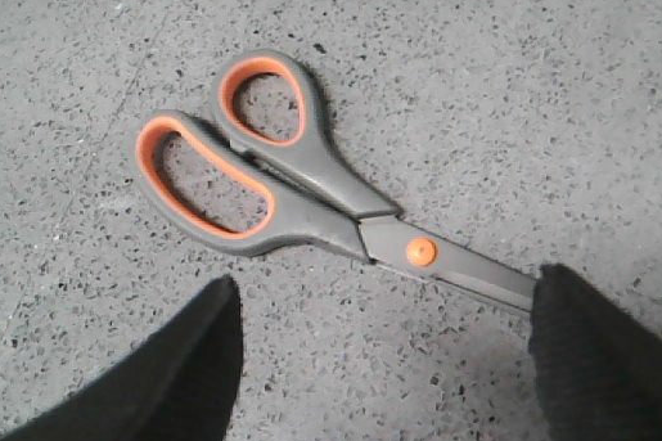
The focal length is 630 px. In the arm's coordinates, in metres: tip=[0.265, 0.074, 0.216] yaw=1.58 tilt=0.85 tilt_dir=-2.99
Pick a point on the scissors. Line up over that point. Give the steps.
Scissors: pixel (323, 206)
Where the gripper would land: (444, 384)
Error right in the image ≈ -0.038 m
Error up in the image ≈ 0.060 m
Image right, in the arm's axes = (cos(yaw), sin(yaw)) = (cos(1.58), sin(1.58)) = (-0.009, 1.000)
Image up, in the arm's axes = (-sin(yaw), cos(yaw)) = (-1.000, -0.009)
Move = error right × image right + error up × image up = -0.038 × (-0.009, 1.000) + 0.060 × (-1.000, -0.009) = (-0.060, -0.039) m
Target = tip + move = (0.265, 0.074) + (-0.060, -0.039) = (0.205, 0.035) m
Length of the move = √((-0.060)² + (-0.039)²) = 0.072 m
Lined up before the move (within 0.02 m)? 0.072 ≥ 0.02, so no
